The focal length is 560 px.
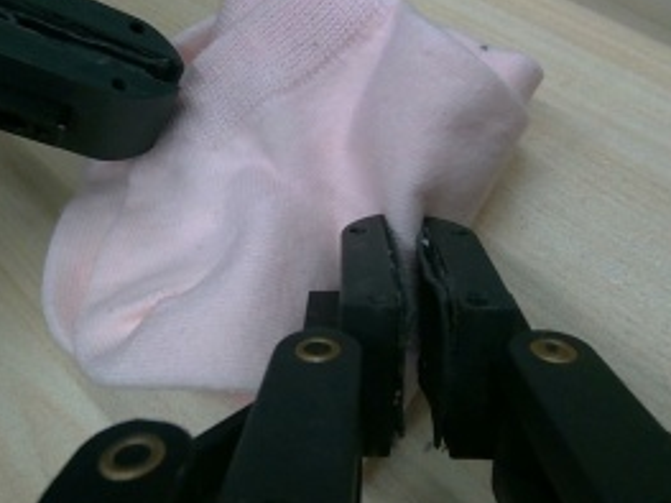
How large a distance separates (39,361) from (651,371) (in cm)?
13.3

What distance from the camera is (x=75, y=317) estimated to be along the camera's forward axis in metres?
0.10

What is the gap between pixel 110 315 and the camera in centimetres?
9.7

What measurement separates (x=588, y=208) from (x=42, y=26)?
11.5cm

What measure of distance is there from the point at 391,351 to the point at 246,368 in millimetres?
27

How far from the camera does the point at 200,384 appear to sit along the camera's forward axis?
0.291 ft

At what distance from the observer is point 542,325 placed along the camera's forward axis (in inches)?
4.35

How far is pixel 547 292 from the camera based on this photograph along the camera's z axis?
0.369 feet

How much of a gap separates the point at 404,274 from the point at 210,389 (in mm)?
36

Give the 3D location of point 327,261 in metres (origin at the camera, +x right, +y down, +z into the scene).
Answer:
(-0.001, 0.002, 0.093)

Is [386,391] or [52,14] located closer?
[386,391]

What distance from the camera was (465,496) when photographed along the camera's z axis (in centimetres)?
10.3

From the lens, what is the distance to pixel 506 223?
119mm

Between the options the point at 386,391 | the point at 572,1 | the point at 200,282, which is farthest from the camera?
the point at 572,1

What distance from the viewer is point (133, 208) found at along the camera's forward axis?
0.10m

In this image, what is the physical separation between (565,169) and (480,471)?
2.59 inches

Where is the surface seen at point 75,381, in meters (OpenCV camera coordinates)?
(-0.059, 0.030, 0.130)

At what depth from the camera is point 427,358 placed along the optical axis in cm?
8.0

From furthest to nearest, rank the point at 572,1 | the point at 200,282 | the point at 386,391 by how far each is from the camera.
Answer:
the point at 572,1, the point at 200,282, the point at 386,391

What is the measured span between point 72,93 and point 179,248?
0.04 meters

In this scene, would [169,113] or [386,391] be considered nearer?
[386,391]

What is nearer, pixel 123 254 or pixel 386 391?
pixel 386 391

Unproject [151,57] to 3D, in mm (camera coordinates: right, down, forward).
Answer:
(-37, -39, 112)
